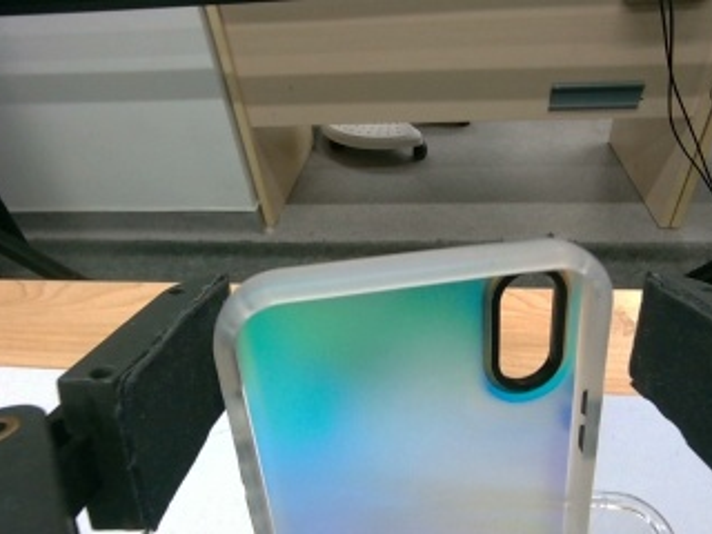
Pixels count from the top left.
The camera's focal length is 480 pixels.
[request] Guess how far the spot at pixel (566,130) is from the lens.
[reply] ~187.1 cm
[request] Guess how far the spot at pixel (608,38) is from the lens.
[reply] ~102.9 cm
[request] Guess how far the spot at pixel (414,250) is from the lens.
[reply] ~137.4 cm
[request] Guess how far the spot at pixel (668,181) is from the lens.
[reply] ~128.2 cm
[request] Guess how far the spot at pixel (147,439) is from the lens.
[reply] ~7.0 cm
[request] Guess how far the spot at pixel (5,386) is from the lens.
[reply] ~27.7 cm
